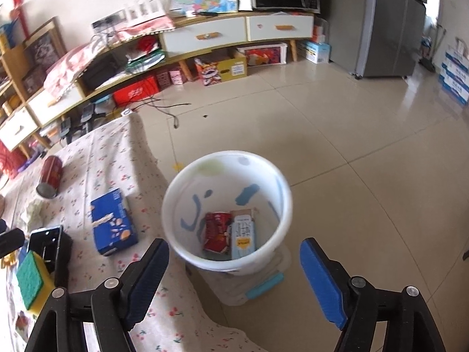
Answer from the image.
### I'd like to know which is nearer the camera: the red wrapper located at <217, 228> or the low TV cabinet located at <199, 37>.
The red wrapper

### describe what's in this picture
A gripper's view of a room with a white bin holding a couple of small packs, a table with a floral cloth and assorted items on the left, and a low cabinet along the back on a tiled floor.

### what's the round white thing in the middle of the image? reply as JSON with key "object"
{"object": "bin"}

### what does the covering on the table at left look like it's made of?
It looks like fabric with a floral print.

